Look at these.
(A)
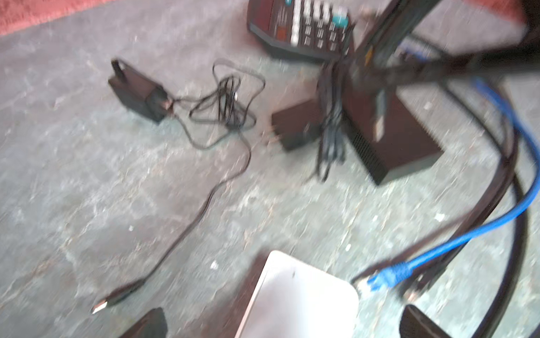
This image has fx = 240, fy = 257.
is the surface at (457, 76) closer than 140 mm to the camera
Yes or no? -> Yes.
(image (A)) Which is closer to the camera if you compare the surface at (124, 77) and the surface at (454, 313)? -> The surface at (454, 313), I think.
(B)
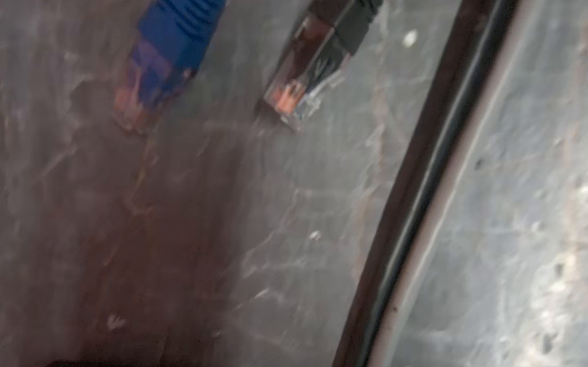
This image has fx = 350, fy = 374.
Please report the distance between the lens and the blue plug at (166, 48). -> That's 99 mm.
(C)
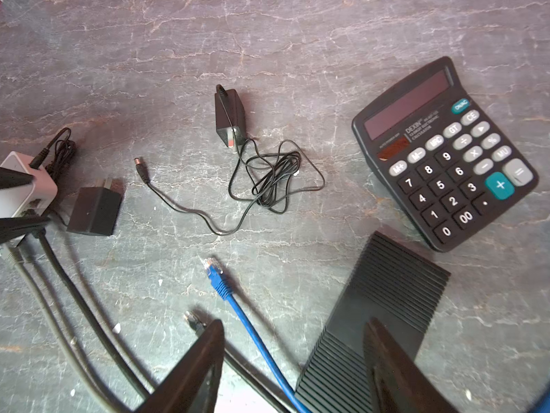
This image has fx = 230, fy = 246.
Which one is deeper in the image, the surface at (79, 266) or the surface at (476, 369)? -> The more distant is the surface at (79, 266).
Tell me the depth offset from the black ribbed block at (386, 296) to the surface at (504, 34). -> Estimated 66 mm.
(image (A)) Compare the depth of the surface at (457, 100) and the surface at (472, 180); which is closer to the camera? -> Closer: the surface at (472, 180)
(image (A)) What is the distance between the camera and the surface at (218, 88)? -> I'd say 290 mm.
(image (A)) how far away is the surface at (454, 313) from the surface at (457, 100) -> They're about 236 mm apart.
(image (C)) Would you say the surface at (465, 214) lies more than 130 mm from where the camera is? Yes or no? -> Yes.
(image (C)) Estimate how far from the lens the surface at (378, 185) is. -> Looks like 236 mm.
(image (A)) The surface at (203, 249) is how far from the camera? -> 200 mm.
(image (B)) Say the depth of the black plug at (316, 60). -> Around 93 mm.
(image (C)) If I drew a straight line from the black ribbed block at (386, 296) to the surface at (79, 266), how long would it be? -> 331 mm
